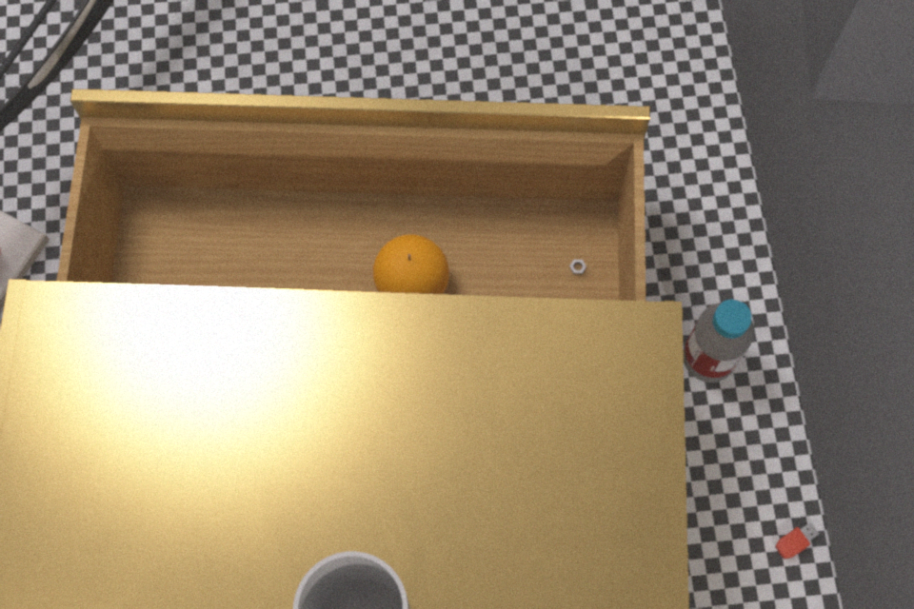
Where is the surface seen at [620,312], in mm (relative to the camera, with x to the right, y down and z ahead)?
(126, 6, 991)

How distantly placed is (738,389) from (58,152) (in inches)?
26.76

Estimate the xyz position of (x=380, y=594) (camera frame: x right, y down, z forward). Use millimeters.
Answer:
(-54, 206, 915)

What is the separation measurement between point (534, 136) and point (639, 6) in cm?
28.1

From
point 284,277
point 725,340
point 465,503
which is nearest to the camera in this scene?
point 465,503

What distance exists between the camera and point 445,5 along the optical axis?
1294mm

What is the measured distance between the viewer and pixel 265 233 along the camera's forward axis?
119.3cm

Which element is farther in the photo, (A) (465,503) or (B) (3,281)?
(B) (3,281)

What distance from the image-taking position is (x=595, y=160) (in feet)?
3.684

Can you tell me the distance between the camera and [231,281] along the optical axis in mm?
1177

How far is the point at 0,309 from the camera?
1.183 m

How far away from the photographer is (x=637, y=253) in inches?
41.52

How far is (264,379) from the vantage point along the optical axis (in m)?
0.974

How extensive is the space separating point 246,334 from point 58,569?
0.218 meters

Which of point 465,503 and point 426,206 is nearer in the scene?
point 465,503

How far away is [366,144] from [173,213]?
21.3cm

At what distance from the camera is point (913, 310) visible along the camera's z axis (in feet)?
6.620
